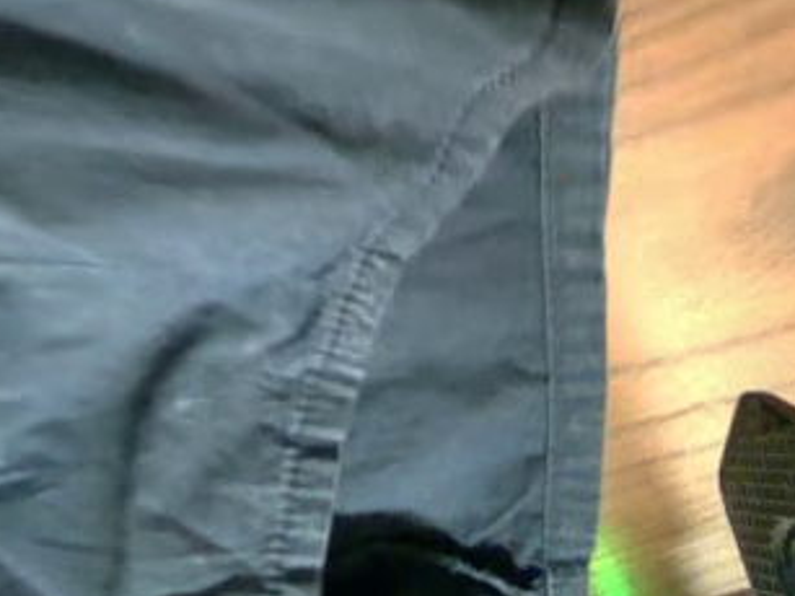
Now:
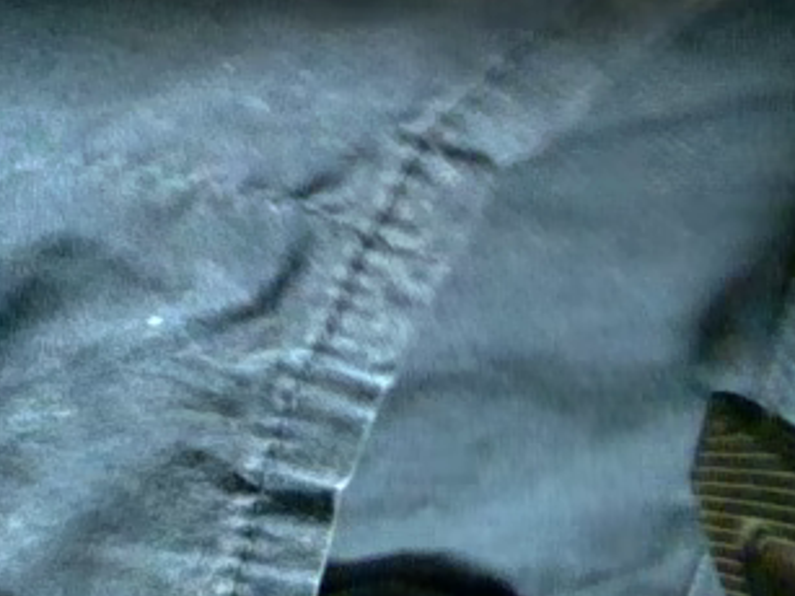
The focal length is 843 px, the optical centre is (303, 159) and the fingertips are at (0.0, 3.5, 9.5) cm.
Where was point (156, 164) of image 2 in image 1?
[256, 265]
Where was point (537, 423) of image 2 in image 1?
[441, 402]
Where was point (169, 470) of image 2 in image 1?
[251, 438]
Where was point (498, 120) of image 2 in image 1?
[399, 239]
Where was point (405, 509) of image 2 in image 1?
[379, 466]
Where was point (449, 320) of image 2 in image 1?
[389, 346]
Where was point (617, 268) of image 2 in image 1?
[465, 309]
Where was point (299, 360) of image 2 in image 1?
[318, 363]
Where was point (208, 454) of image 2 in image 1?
[271, 426]
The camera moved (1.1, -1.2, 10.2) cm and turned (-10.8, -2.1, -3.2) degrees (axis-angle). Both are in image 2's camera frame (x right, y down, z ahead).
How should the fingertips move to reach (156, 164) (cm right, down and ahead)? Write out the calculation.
Match in image 1: (256, 265)
Lens distortion: small
Corrected for the turn = (256, 265) rotated by (10.8, 2.1, 3.2) degrees = (286, 104)
Disparity in x = 286 - 156 = 130 px
Pixels from centre = 286 - 303 = -17 px
Depth = (focal length × move right - pixels from centre × move ahead) / disparity = (843 × 1.1 - (-17) × 10.2) / 130 = (927.3 - (-173.4)) / 130 = 1100.7 / 130 = 8.5 cm
Right of the camera = (x - centre x) × depth / focal length = (156 - 303) × 8.5 / 843 = -1.5 cm
Down from the camera = (y - centre y) × depth / focal length = (164 - 159) × 8.5 / 843 = 0.1 cm
Offset = (right, down, depth) - fingertips = (-1.5, 0.1, 8.5) - (0.0, 3.5, 9.5) = (-1.5, -3.4, -1.0) cm
Between the fingers? no
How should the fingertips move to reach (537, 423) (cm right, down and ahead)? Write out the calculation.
Match in image 1: (441, 402)
Lens distortion: small
Corrected for the turn = (441, 402) rotated by (10.8, 2.1, 3.2) degrees = (458, 246)
Disparity in y = 246 - 423 = -177 px
Pixels from centre = 246 - 159 = 87 px
Depth = (focal length × move down - pixels from centre × move ahead) / disparity = (843 × (-1.2) - 87 × 10.2) / (-177) = (-1011.6 - 887.4) / (-177) = -1899 / (-177) = 10.7 cm
Right of the camera = (x - centre x) × depth / focal length = (537 - 303) × 10.7 / 843 = 3.0 cm
Down from the camera = (y - centre y) × depth / focal length = (423 - 159) × 10.7 / 843 = 3.4 cm
Offset = (right, down, depth) - fingertips = (3.0, 3.4, 10.7) - (0.0, 3.5, 9.5) = (3.0, -0.1, 1.2) cm
Between the fingers? maybe
